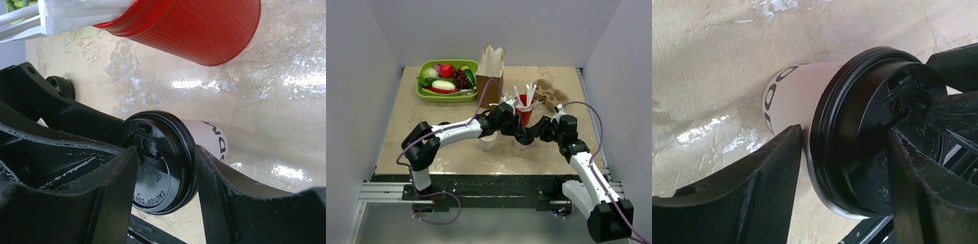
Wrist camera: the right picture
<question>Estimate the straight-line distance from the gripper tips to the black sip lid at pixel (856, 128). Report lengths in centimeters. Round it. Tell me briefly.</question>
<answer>The black sip lid at pixel (856, 128) sits 2cm from the gripper's fingertips.</answer>
